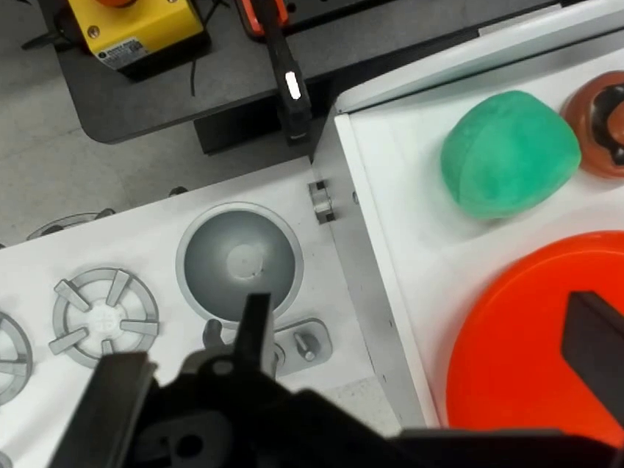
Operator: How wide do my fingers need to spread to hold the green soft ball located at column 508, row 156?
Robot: Something like 6 centimeters.
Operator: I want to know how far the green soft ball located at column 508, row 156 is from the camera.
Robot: Roughly 26 centimeters from the viewpoint.
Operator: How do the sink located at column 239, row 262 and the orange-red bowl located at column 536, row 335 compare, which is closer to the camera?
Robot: Going with the orange-red bowl.
